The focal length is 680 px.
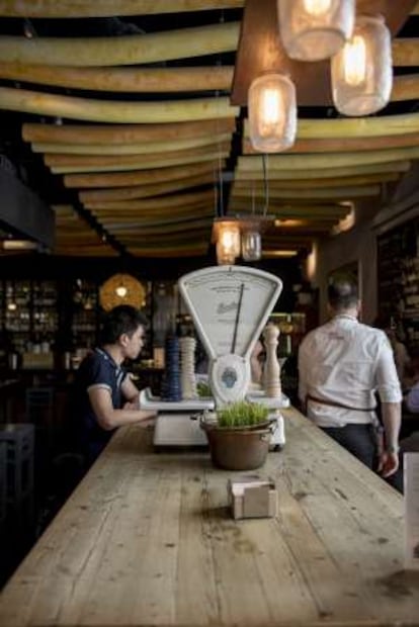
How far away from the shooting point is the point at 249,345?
2.53 metres

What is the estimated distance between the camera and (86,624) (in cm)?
112

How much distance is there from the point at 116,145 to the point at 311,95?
3.06 meters

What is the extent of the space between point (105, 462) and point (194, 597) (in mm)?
1241

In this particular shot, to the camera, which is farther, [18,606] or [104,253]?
[104,253]

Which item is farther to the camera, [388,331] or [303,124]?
[388,331]

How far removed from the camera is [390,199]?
7098mm

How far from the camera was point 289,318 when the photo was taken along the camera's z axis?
1231 cm

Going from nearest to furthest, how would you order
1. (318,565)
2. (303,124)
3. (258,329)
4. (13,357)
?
1. (318,565)
2. (258,329)
3. (303,124)
4. (13,357)

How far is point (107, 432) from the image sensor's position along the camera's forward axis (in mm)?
3465

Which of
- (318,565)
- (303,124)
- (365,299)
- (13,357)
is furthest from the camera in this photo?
(13,357)

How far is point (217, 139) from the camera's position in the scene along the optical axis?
527 cm

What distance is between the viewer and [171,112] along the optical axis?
177 inches

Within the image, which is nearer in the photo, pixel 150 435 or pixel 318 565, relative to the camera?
pixel 318 565

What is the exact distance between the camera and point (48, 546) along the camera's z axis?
1506mm

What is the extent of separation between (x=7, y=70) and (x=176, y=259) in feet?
31.2

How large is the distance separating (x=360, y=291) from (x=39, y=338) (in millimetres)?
7118

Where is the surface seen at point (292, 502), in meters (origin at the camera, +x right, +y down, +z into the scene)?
(0.23, 0.52, 1.87)

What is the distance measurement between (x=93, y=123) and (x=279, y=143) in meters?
3.23

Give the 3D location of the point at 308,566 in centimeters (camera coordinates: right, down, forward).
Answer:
(20, 51, 138)

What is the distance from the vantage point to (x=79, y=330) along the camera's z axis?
13531mm

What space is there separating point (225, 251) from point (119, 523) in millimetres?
4515

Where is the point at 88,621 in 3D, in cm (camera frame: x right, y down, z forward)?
(-20, 51, 113)
